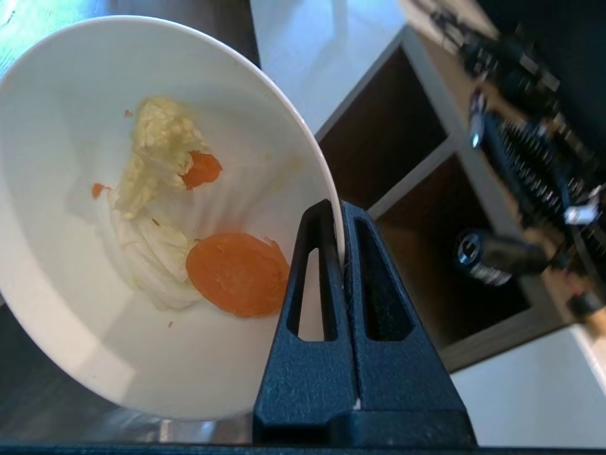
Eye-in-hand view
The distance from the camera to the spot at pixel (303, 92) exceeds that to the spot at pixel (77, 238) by 58.5 centimetres.
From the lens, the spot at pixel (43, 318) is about 13.9 centimetres away.
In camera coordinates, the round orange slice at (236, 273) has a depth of 15.3 centimetres.
